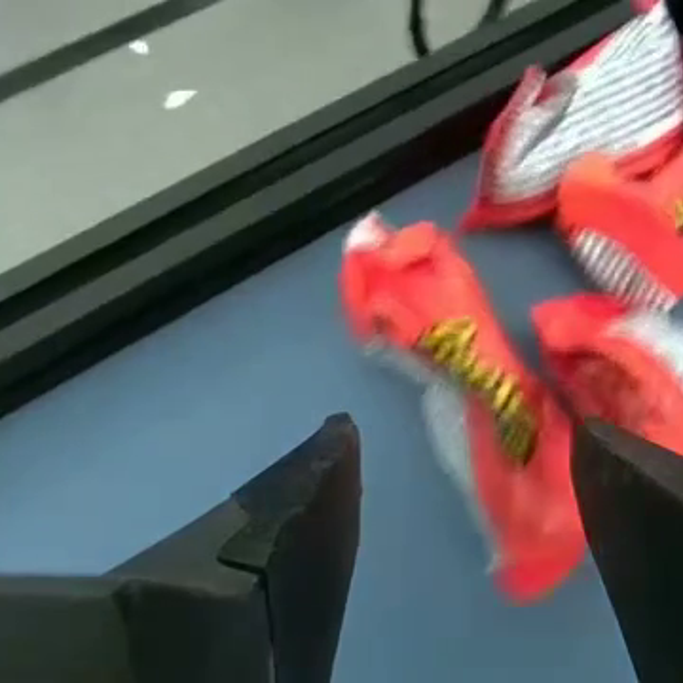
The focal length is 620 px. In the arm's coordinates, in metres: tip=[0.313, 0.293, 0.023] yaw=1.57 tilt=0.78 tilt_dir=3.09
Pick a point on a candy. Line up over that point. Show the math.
Candy: pixel (463, 387)
Spot straight below the gripper: (452, 477)
Offset right in the picture ≈ 0.001 m
Offset up in the picture ≈ 0.014 m
Picture right, in the arm's axes = (cos(yaw), sin(yaw)) = (cos(1.57), sin(1.57)) = (0.001, 1.000)
Picture up, in the arm's axes = (-sin(yaw), cos(yaw)) = (-1.000, 0.001)
Move = offset right × picture right + offset up × picture up = 0.001 × (0.001, 1.000) + 0.014 × (-1.000, 0.001) = (-0.014, 0.001) m
New position = tip + move = (0.313, 0.293) + (-0.014, 0.001) = (0.299, 0.294) m
Length of the move = √((-0.014)² + 0.001²) = 0.014 m
Lined up already (within 0.02 m)? 0.014 < 0.02, so yes
